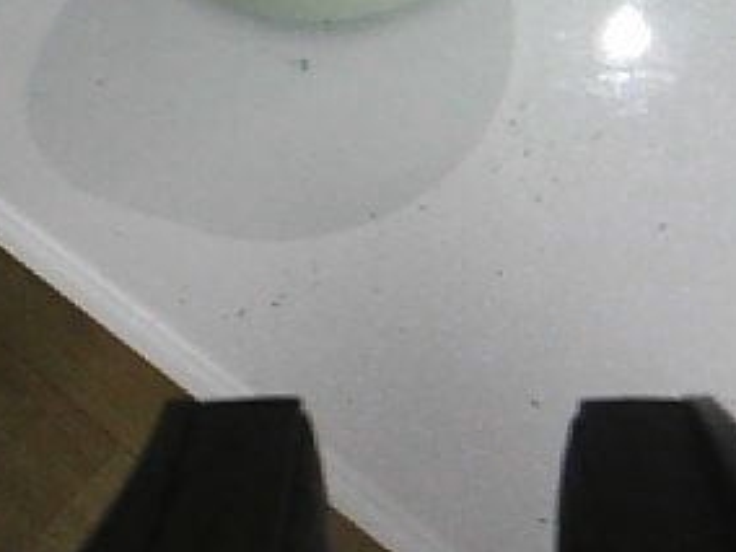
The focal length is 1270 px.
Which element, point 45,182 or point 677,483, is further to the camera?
point 45,182

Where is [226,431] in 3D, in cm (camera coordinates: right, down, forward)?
(-1.1, 1.3, 10.6)

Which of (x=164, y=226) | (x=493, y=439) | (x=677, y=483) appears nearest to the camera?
(x=677, y=483)

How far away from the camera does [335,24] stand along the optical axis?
379 millimetres

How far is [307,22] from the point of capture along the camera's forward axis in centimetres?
38.0

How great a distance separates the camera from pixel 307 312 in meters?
0.346

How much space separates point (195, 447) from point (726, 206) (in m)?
0.272

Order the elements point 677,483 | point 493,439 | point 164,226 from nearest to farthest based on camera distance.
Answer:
point 677,483, point 493,439, point 164,226

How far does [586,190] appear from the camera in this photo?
0.354 metres

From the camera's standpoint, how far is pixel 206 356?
0.344m

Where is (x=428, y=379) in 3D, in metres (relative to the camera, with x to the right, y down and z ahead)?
(0.016, 0.027, 0.337)

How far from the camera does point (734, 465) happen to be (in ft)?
0.326

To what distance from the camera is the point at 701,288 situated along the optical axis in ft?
1.122

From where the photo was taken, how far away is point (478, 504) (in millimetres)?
325

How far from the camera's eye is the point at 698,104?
362 mm

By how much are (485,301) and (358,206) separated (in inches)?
1.77

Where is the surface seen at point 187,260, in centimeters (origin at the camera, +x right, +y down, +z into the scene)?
(-4.9, -0.4, 35.4)

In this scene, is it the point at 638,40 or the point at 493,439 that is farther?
the point at 638,40

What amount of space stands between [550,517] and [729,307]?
0.243 feet

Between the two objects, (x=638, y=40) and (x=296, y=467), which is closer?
(x=296, y=467)

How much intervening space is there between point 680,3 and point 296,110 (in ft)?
0.392

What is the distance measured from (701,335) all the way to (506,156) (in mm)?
73

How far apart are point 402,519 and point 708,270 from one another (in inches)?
4.14
